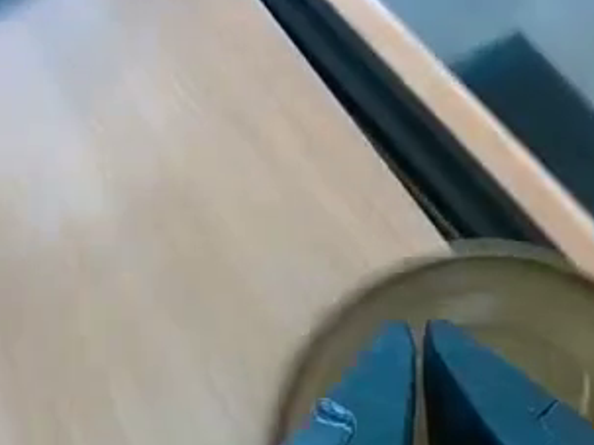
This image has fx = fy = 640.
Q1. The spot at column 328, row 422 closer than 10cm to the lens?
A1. yes

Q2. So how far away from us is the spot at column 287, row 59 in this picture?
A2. approx. 22.5cm

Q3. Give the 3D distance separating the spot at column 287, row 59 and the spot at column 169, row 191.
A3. approx. 6.1cm

